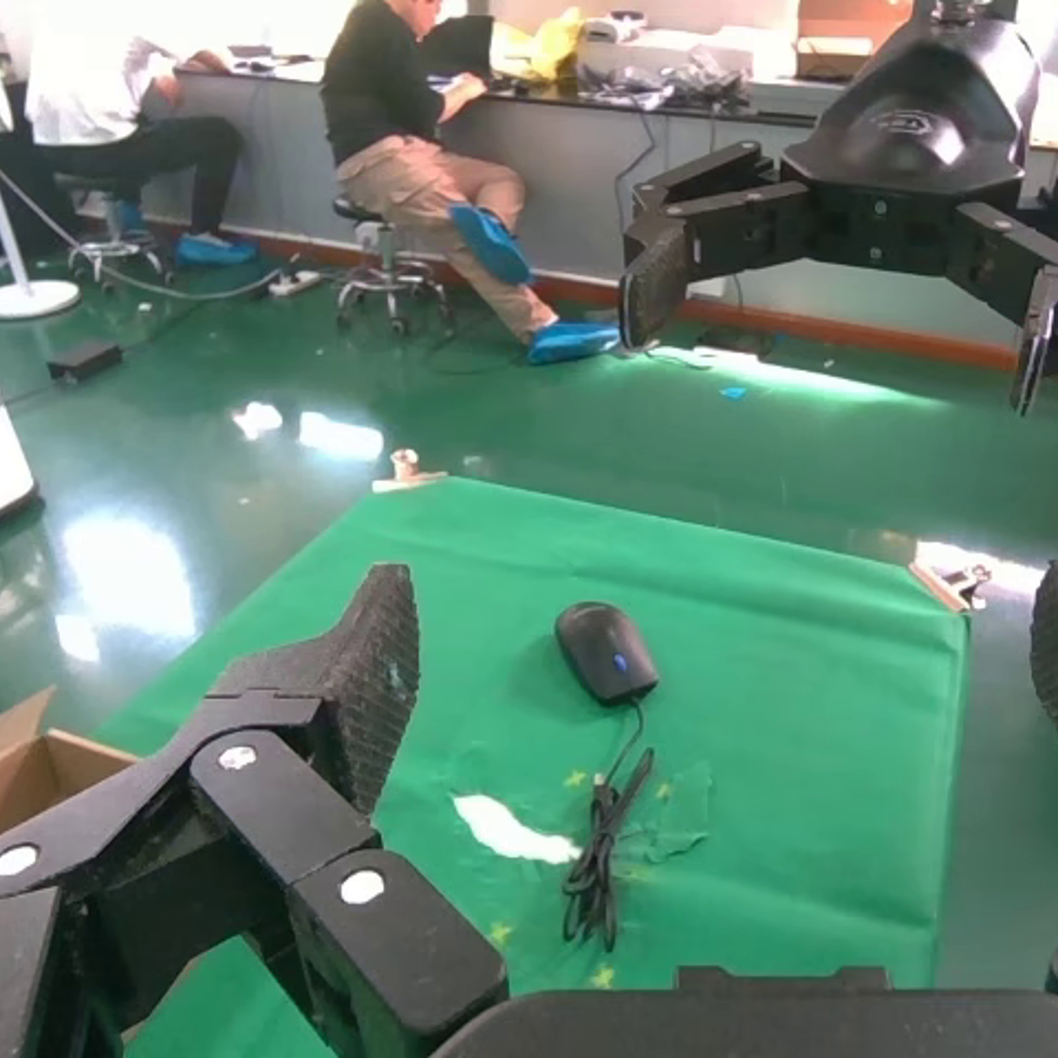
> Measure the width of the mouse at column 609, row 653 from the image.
5.8 centimeters
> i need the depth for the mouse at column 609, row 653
72.1 centimeters
